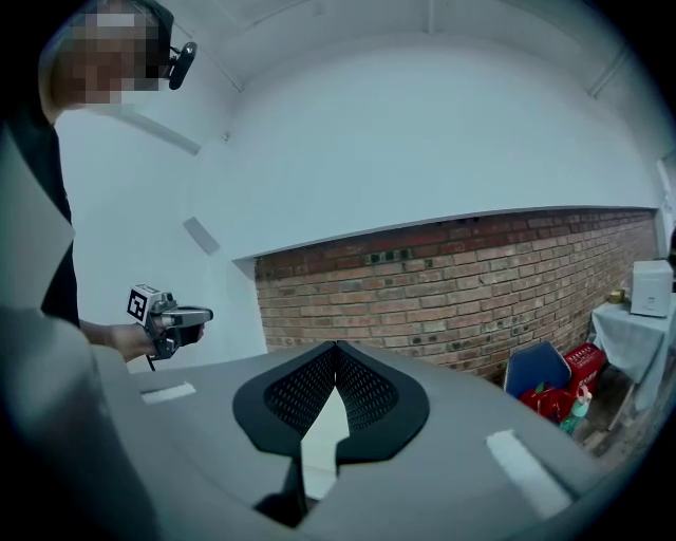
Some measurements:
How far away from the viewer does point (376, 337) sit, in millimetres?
I'd estimate 727 millimetres.

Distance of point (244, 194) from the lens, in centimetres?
It's 76.8 centimetres away.

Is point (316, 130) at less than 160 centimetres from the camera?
yes

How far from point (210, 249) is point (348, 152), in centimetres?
Roughly 88.0 centimetres in a straight line.

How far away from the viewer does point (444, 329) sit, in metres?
I'd estimate 0.636 metres.

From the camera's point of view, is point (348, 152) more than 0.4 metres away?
yes

